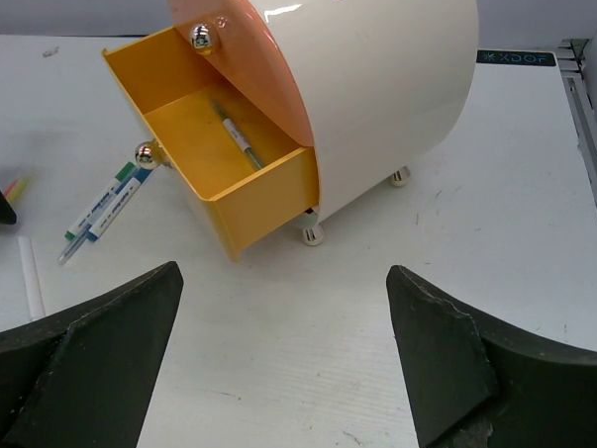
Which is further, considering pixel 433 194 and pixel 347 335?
pixel 433 194

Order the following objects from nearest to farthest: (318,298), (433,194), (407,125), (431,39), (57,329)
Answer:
(57,329) < (431,39) < (407,125) < (318,298) < (433,194)

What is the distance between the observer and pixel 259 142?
1.215 ft

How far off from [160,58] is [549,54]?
0.544m

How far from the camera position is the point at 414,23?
269 millimetres

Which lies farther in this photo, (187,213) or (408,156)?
(187,213)

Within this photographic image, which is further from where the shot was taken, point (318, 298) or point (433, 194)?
point (433, 194)

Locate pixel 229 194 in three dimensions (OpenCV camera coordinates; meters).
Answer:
(-0.044, -0.019, 0.248)

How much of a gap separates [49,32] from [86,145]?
1.287 feet

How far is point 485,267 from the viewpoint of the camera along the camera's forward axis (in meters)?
0.388

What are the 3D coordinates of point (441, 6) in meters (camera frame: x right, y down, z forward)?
(0.102, -0.156, 0.278)

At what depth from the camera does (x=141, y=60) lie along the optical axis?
1.213ft

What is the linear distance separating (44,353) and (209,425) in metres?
0.302

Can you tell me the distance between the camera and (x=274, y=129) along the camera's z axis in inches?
14.86

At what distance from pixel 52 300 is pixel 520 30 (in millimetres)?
734

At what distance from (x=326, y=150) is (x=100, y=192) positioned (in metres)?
0.354

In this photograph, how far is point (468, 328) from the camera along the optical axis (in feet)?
0.281

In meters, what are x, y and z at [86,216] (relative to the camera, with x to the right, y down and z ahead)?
(-0.255, -0.010, 0.464)

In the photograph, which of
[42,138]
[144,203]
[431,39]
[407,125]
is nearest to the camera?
[431,39]

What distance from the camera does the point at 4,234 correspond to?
1.536ft

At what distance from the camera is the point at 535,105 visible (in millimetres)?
509

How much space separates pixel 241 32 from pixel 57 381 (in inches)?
9.02

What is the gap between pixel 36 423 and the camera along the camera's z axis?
6.8 cm
